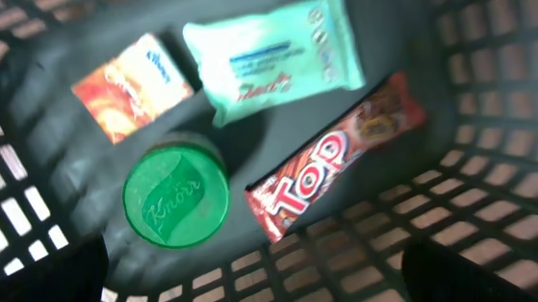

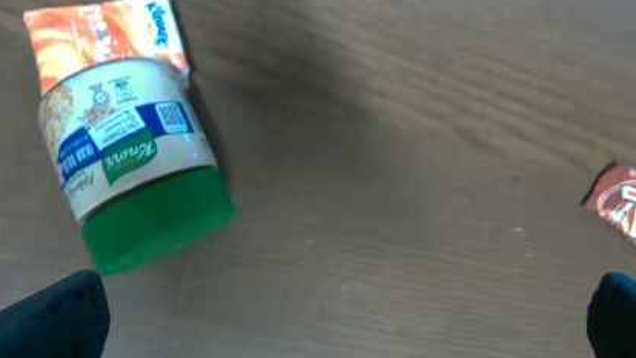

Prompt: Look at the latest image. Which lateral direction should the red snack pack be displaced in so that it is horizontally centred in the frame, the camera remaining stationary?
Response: left

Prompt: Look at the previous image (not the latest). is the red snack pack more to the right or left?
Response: right

